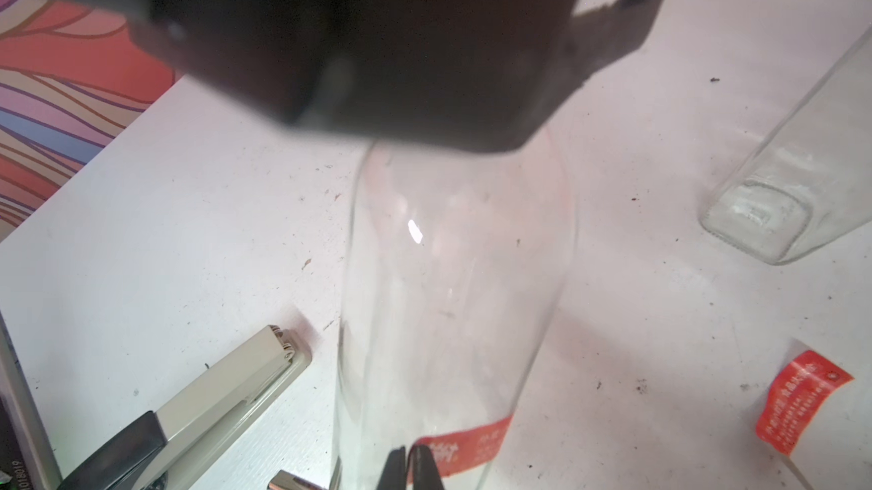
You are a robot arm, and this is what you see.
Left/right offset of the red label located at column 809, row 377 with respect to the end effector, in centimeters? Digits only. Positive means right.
21.7
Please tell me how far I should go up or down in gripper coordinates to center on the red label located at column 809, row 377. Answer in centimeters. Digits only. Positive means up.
-4.4
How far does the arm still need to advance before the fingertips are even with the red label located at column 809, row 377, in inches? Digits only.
3.2
